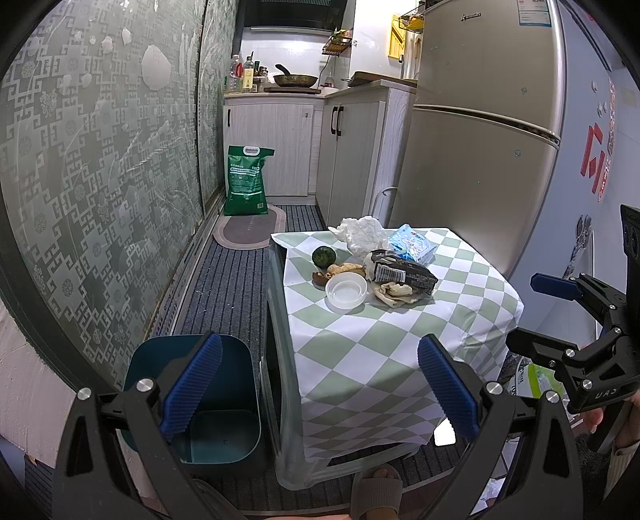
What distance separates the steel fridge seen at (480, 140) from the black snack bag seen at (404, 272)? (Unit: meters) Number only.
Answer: 0.286
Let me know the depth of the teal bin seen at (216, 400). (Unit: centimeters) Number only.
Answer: 47.7
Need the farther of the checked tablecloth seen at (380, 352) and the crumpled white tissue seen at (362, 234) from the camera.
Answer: crumpled white tissue
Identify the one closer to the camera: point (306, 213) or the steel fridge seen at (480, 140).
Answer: steel fridge seen at (480, 140)
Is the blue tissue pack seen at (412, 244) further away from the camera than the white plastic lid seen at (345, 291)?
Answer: yes
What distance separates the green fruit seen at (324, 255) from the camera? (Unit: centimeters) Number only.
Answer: 28.3
